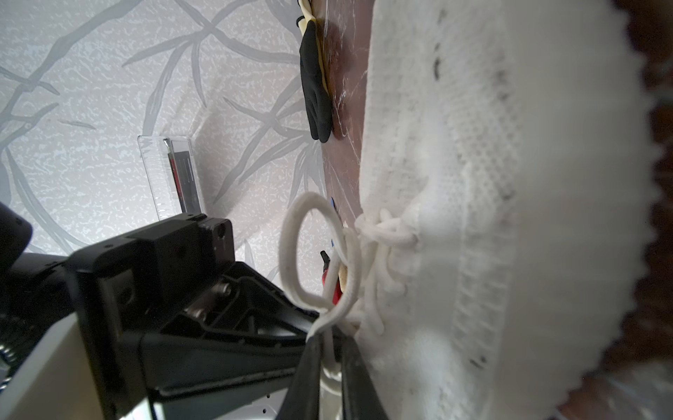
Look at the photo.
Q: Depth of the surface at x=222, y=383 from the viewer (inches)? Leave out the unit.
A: 3.8
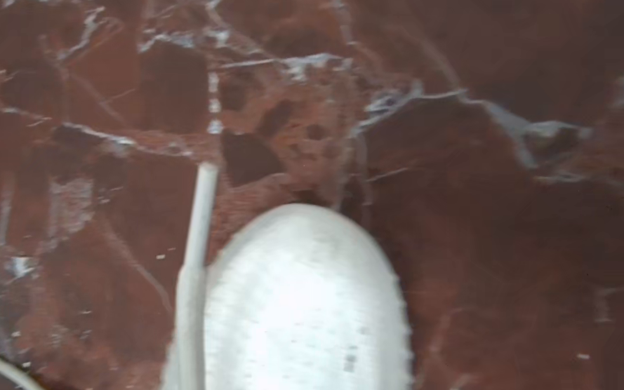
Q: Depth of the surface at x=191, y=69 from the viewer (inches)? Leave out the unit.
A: 8.8
